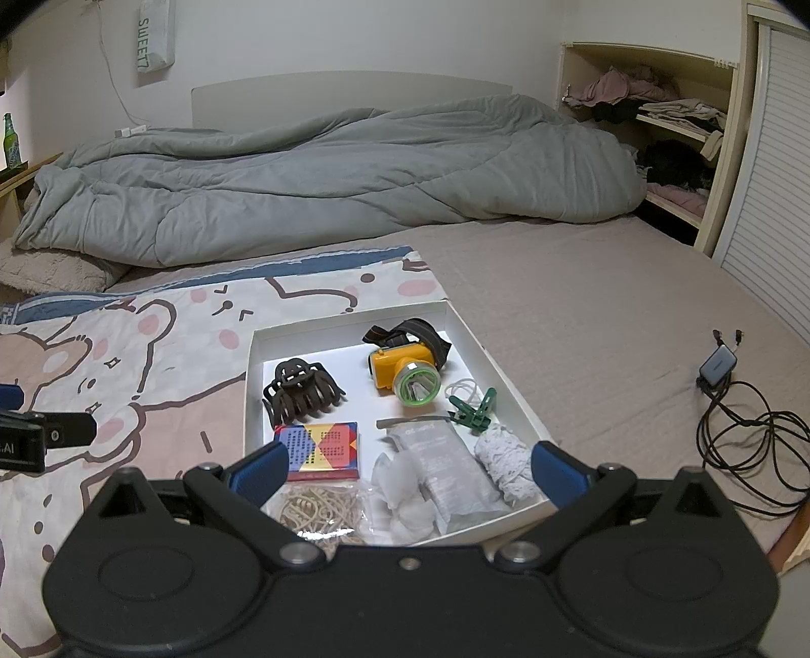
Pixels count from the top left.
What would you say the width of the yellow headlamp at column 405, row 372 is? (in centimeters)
8.9 centimeters.
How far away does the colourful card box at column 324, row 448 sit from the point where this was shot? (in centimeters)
34.8 centimeters.
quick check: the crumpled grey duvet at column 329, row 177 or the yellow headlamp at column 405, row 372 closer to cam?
The yellow headlamp.
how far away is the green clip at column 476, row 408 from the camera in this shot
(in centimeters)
41.8 centimeters.
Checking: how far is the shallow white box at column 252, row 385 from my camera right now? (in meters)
0.396 meters.
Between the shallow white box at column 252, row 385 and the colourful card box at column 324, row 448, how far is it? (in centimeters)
12.0 centimeters.
